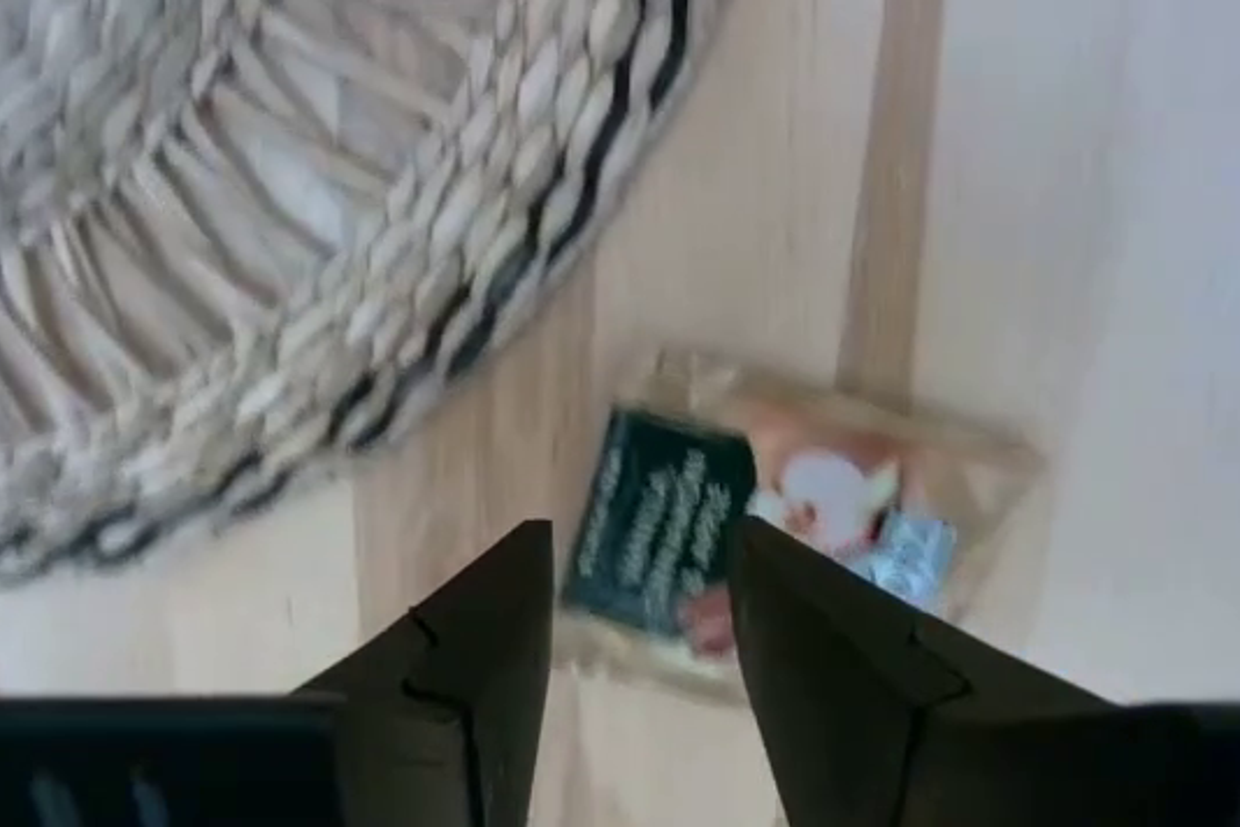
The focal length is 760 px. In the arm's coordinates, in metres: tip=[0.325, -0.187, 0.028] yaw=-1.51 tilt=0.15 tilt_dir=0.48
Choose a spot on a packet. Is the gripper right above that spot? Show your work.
Packet: pixel (734, 442)
Spot straight below the gripper: (641, 487)
Offset right in the image ≈ 0.018 m
Offset up in the image ≈ 0.010 m
Image right, in the arm's axes = (cos(yaw), sin(yaw)) = (cos(-1.51), sin(-1.51)) = (0.061, -0.998)
Image up, in the arm's axes = (-sin(yaw), cos(yaw)) = (0.998, 0.061)
Move = offset right × image right + offset up × image up = 0.018 × (0.061, -0.998) + 0.010 × (0.998, 0.061) = (0.011, -0.017) m
Target = tip + move = (0.325, -0.187) + (0.011, -0.017) = (0.336, -0.204) m
Length of the move = √(0.011² + (-0.017)²) = 0.02025 m
Lined up (within 0.02 m)? 0.02025 ≥ 0.02, so no
